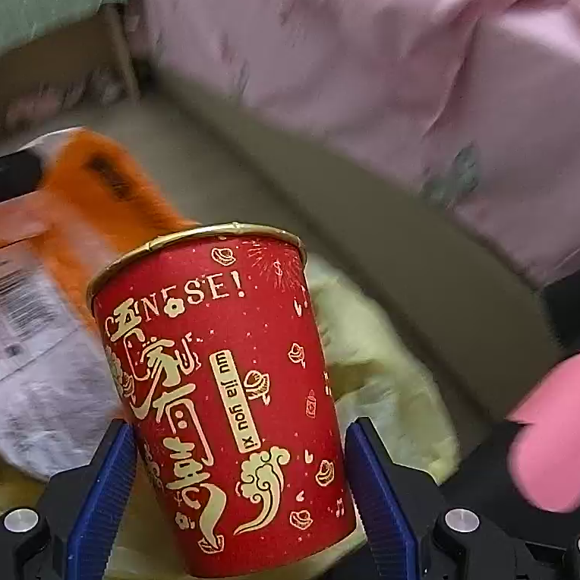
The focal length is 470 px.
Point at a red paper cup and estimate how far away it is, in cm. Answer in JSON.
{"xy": [206, 318], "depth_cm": 11.0}
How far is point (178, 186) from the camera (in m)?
1.172
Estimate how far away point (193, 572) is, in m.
0.107
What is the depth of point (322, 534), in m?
0.105
